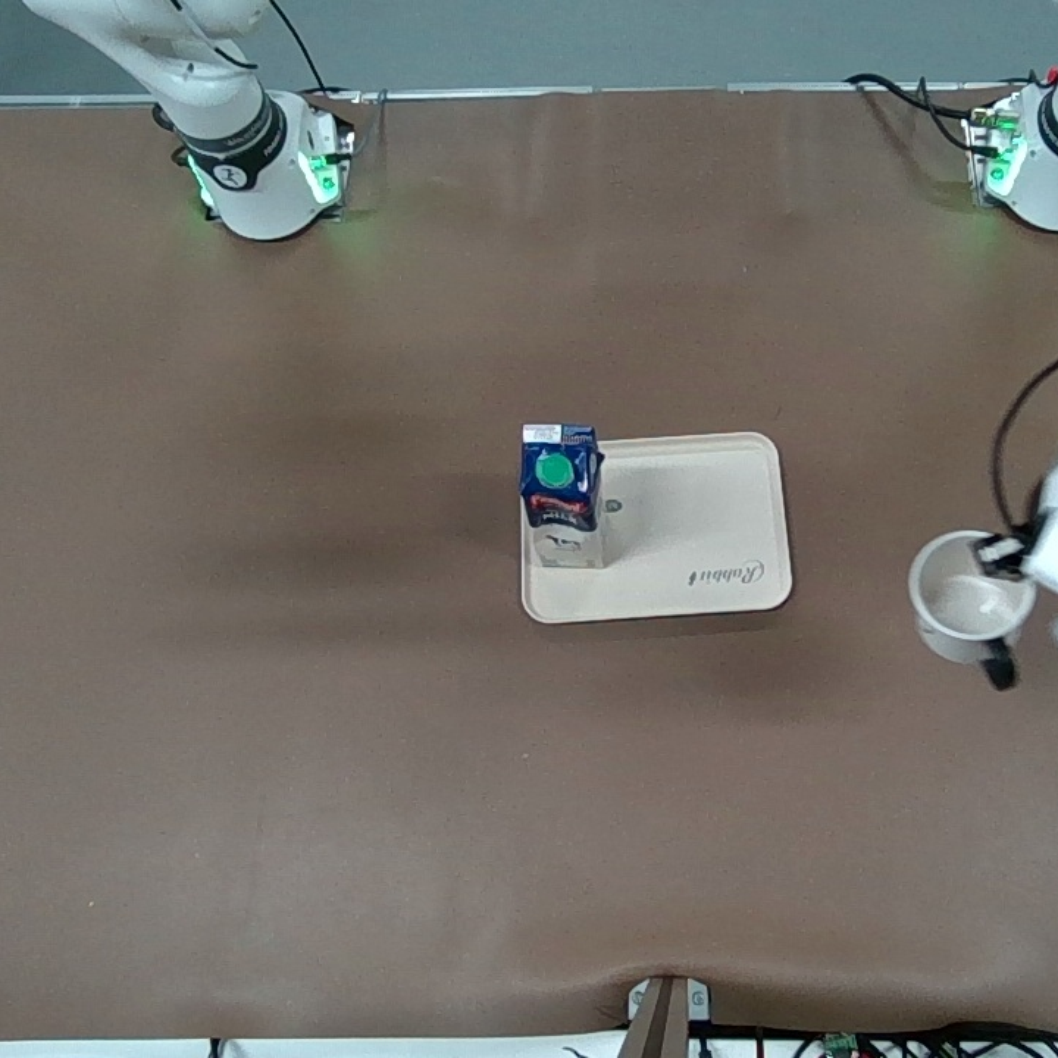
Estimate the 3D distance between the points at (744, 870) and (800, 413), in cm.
53.1
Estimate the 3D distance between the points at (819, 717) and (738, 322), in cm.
50.2
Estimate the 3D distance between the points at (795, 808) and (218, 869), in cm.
60.6
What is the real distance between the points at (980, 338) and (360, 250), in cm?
81.0
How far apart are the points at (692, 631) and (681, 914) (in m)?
0.297
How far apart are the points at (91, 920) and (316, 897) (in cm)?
23.0
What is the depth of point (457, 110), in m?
1.354
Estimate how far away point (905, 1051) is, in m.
0.941
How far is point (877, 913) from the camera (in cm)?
98.0
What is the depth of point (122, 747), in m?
1.053
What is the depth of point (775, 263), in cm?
125.4
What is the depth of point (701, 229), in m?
1.265
